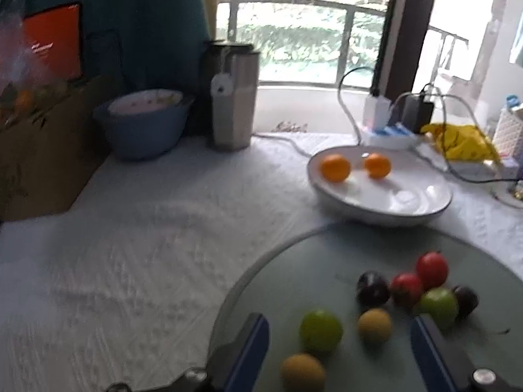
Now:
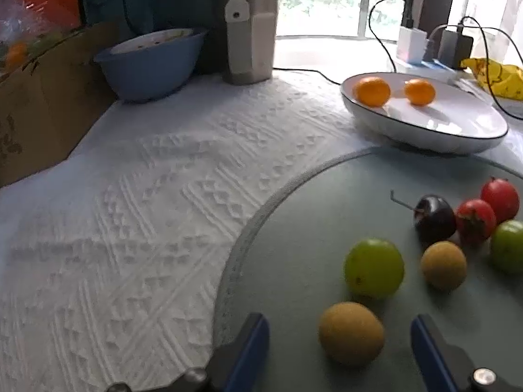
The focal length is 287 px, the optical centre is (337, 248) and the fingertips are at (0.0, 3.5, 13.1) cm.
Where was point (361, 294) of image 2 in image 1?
[310, 348]
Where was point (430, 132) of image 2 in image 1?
[375, 214]
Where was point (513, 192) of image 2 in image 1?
[443, 263]
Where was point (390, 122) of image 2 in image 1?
[343, 204]
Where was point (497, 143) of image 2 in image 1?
[440, 214]
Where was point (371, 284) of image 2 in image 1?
[316, 342]
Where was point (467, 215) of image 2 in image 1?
[396, 288]
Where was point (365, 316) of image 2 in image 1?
[311, 365]
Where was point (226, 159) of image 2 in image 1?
[211, 232]
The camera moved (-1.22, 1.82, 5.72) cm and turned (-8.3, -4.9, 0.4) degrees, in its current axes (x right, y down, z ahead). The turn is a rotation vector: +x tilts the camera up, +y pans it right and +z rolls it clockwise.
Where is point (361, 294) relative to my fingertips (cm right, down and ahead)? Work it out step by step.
In image 1: (310, 348)
Lens distortion: too large to triangulate
Depth ≈ 13.2 cm
Right of the camera = (x − centre x) × depth / focal length = (361 − 337) × 13.2 / 287 = 1.1 cm
Down from the camera = (y − centre y) × depth / focal length = (294 − 248) × 13.2 / 287 = 2.1 cm
From the fingertips = (right, down, depth) − fingertips = (1.1, 2.1, 13.2) − (0.0, 3.5, 13.1) = (1.1, -1.4, 0.1) cm
Would the fingertips close on that exact spot? maybe
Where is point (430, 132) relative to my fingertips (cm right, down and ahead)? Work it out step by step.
In image 1: (375, 214)
Lens distortion: too large to triangulate
Depth ≈ 19.9 cm
Right of the camera ≈ 7.2 cm
Down from the camera ≈ -8.9 cm
From the fingertips = (right, down, depth) − fingertips = (7.2, -8.9, 19.9) − (0.0, 3.5, 13.1) = (7.2, -12.4, 6.8) cm
Would the fingertips close on that exact spot? no
